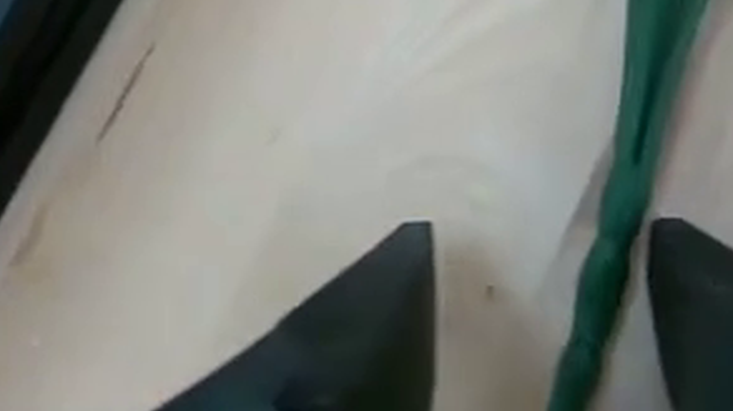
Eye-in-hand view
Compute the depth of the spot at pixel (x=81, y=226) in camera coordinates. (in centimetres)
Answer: 14.8 centimetres
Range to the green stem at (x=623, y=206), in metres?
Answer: 0.110 metres
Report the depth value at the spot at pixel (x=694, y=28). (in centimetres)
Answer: 11.1 centimetres
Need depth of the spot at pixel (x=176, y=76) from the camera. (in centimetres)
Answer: 14.7 centimetres
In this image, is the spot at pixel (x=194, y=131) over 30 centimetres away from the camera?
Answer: no
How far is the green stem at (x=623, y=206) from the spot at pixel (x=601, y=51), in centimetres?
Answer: 2.4 centimetres
